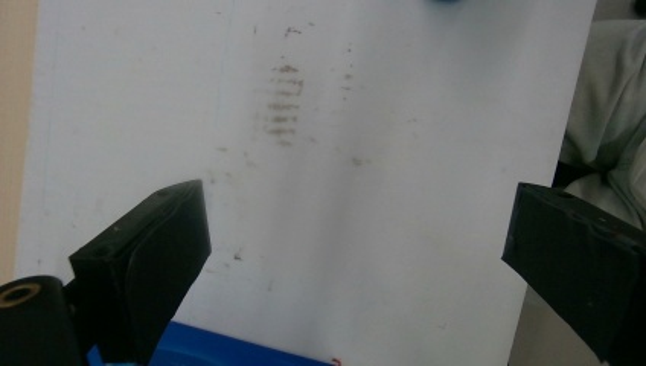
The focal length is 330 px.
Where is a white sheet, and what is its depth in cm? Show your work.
Position in the image: (381, 229)
Edge pixels: (25, 183), (549, 183)
Span in the image = 549 - 25 = 524 px
Actual span ≈ 50.0 cm
Distance from the camera = focal length · actual span / span in the image = 330 · 50.0 / 524 = 31.5 cm
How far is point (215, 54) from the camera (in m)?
0.30
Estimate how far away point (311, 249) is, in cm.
30.0
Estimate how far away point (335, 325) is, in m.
0.30
